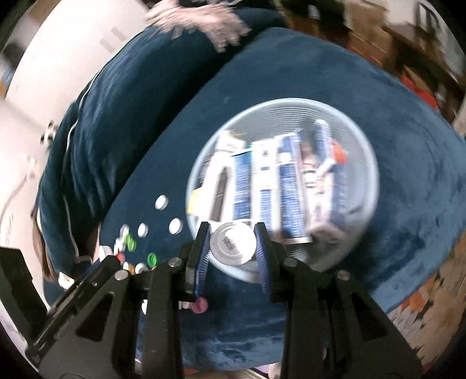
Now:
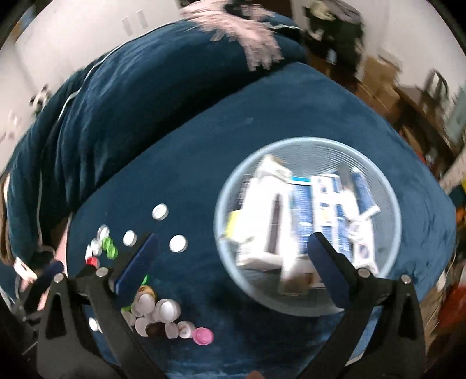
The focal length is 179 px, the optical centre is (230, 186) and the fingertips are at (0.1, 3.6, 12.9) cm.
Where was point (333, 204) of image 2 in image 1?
[275, 165]
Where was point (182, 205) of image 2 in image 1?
[177, 192]
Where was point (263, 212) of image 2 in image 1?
[211, 186]
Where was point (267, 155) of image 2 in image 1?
[224, 131]
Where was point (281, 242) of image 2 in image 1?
[225, 210]
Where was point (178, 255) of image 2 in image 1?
[177, 235]
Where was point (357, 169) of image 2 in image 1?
[322, 121]
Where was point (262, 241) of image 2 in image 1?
[208, 212]
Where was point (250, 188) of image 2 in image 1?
[210, 166]
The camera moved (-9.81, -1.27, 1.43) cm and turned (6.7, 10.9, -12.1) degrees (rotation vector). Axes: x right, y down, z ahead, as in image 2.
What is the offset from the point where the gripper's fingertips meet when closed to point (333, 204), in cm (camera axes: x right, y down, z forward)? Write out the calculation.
Match in image 1: (275, 165)
Lens distortion: too large to triangulate
Depth by eye ≈ 17.0 cm
Right of the camera ≈ 11.1 cm
Down from the camera ≈ 2.0 cm
Offset = (right, down, depth) − fingertips = (11.1, 2.0, 17.0) − (0.1, 3.6, 12.9) = (11.0, -1.6, 4.1) cm
Between the fingers? no
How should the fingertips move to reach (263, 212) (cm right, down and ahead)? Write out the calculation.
Match in image 1: (211, 186)
Lens distortion: small
Corrected for the turn = (211, 186) rotated by (-6.7, -10.9, 12.1) degrees = (174, 199)
Shift in x = 174 − 263 = -89 px
Pixels from centre = 174 − 230 = -56 px
Depth = (focal length × move right − pixels from centre × move ahead) / shift = (179 × (-9.81) − (-56) × 1.43) / (-89) = (-1755.99 − (-80.08)) / (-89) = -1675.91 / (-89) = 18.8 cm
Right of the camera ≈ 3.5 cm
Down from the camera ≈ 2.9 cm
Offset = (right, down, depth) − fingertips = (3.5, 2.9, 18.8) − (0.1, 3.6, 12.9) = (3.4, -0.7, 5.9) cm
Between the fingers? no
